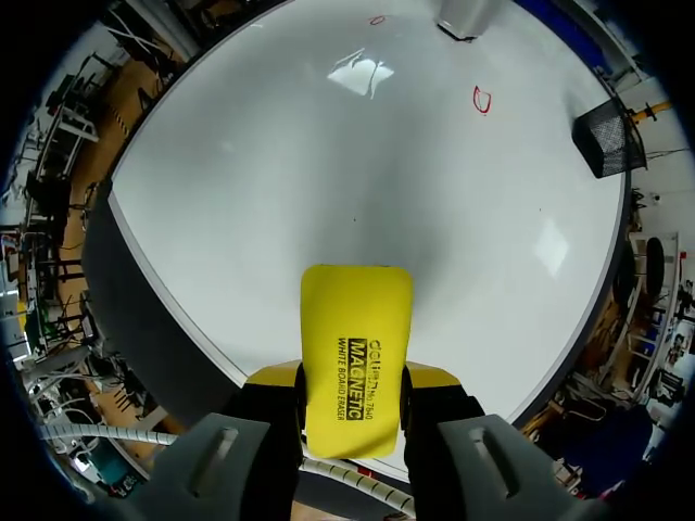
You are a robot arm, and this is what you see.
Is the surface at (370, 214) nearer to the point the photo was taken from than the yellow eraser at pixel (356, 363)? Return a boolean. False
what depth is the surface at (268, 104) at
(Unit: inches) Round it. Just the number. 6
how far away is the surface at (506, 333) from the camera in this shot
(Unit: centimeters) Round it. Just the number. 17
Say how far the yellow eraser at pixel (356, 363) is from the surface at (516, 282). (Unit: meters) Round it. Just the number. 0.16
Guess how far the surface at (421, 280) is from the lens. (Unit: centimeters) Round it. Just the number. 16
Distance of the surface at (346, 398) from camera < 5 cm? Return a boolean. False
